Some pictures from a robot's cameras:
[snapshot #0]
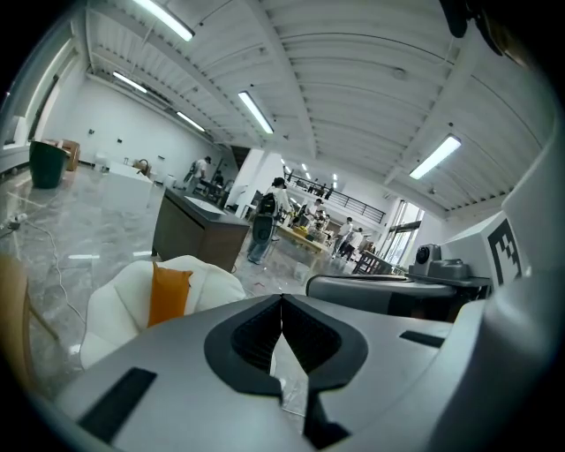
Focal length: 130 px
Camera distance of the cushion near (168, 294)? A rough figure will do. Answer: 42 centimeters.
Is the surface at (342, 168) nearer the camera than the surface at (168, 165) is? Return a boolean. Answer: True
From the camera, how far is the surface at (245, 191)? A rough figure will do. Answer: 399 centimeters.
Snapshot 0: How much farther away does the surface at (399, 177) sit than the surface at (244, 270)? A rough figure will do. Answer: 52 centimeters.
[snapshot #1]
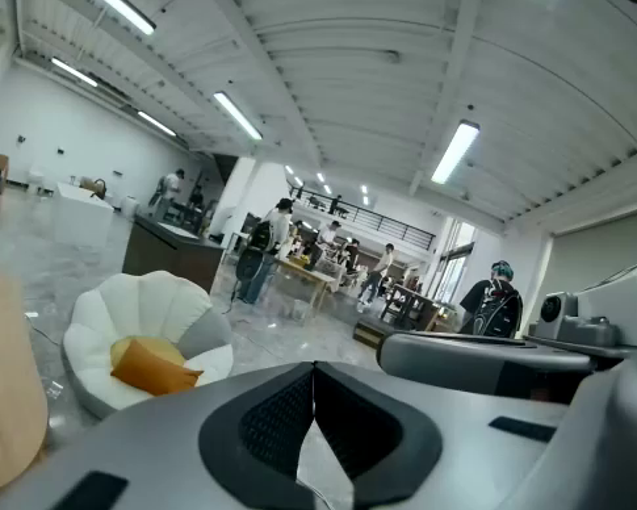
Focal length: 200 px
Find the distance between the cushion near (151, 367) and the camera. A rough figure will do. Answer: 62 centimeters.
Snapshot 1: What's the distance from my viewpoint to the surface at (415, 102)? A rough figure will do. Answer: 172 centimeters.
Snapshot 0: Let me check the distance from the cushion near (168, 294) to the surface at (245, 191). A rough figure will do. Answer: 389 centimeters.
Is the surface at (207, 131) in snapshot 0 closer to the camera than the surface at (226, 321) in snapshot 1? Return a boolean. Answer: False
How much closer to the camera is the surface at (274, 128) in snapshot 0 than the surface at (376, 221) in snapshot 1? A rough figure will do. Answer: 176 centimeters.
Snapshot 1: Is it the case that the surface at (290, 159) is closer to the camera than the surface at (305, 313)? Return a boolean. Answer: False
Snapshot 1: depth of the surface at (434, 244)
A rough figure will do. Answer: 459 centimeters.
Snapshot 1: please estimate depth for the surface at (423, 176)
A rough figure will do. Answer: 308 centimeters.
